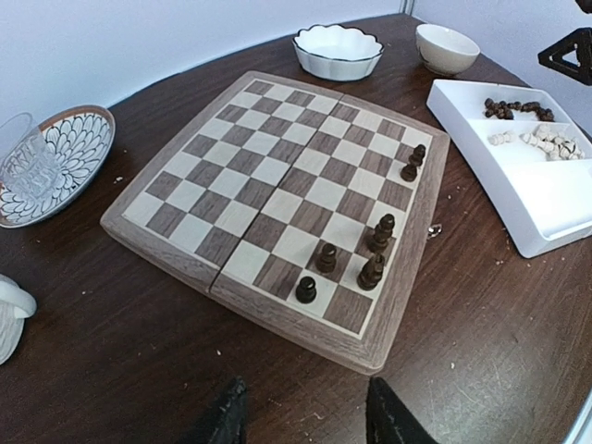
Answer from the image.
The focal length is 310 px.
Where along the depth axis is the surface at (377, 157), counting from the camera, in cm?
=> Around 31.1cm.
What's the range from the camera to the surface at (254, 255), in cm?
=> Around 24.9cm.
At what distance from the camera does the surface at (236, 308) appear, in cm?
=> Around 23.2cm.
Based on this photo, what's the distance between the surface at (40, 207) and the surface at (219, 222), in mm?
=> Around 253mm.
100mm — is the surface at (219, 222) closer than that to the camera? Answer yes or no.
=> No.
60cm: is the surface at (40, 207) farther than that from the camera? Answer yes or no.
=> No.
